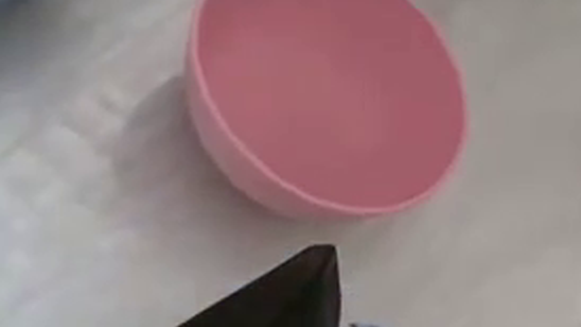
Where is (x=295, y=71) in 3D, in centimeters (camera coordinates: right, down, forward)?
(0.5, -5.3, 40.7)

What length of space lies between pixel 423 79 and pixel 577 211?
0.192 m

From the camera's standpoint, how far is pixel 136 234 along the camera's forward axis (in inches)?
13.64

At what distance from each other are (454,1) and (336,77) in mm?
167

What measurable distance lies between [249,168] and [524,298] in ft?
0.738

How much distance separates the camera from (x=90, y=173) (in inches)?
13.73

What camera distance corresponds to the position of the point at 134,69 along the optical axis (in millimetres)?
380

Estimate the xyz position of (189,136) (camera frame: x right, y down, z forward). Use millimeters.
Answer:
(-50, -14, 378)

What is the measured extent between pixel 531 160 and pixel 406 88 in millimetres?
149

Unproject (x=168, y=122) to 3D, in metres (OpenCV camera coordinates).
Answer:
(-0.060, -0.021, 0.377)

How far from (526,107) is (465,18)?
0.278ft

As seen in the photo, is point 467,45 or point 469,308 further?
point 467,45

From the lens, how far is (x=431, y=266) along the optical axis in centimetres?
41.5

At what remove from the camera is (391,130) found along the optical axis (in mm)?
402

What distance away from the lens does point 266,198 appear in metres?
0.339

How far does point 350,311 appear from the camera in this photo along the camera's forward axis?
0.380 meters

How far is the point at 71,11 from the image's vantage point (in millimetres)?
377

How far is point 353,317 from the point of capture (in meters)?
0.380

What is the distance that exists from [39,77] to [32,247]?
0.083 meters
